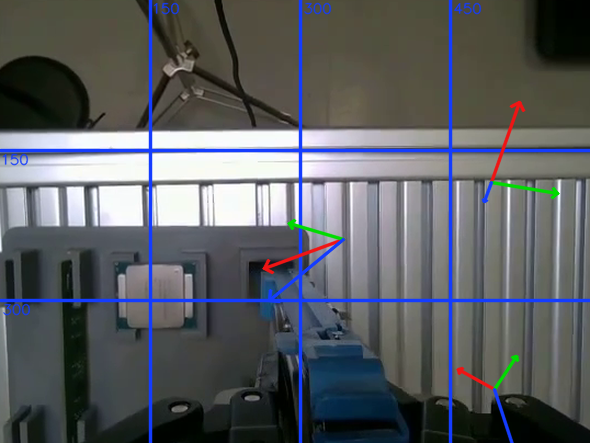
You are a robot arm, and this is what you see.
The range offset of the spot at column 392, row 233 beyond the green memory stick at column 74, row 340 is 4.8 cm.
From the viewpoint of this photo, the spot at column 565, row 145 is 32.8 cm away.
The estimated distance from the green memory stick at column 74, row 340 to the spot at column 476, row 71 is 121.4 cm.
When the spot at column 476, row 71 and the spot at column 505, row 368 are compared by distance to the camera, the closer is the spot at column 505, row 368.
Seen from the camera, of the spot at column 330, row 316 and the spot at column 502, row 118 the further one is the spot at column 502, row 118.
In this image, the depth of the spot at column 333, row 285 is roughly 31.2 cm.
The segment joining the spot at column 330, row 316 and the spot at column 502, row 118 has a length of 120.9 cm.
